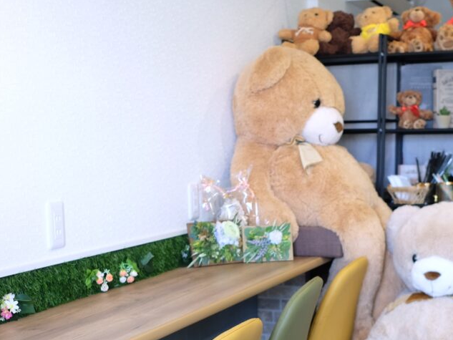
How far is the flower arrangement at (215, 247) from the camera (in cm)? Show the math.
Edge pixels: (189, 243), (242, 243)
Physical span ~ 19.1 cm
Span in pixels = 242 - 189 = 53 px
Focal length ~ 890 px
Distance from the camera = focal length * physical span / span in pixels = 890 * 19.1 / 53 = 320.7 cm
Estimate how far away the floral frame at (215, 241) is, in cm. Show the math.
Edge pixels: (189, 244), (242, 244)
Physical span ~ 19.2 cm
Span in pixels = 242 - 189 = 53 px
Distance from the camera = focal length * physical span / span in pixels = 890 * 19.2 / 53 = 322.4 cm
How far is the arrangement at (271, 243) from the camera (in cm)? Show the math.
Edge pixels: (243, 243), (292, 243)
Physical span ~ 18.1 cm
Span in pixels = 292 - 243 = 49 px
Distance from the camera = focal length * physical span / span in pixels = 890 * 18.1 / 49 = 328.8 cm
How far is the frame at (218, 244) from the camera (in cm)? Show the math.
Edge pixels: (189, 244), (242, 244)
Physical span ~ 19.2 cm
Span in pixels = 242 - 189 = 53 px
Distance from the camera = focal length * physical span / span in pixels = 890 * 19.2 / 53 = 322.4 cm
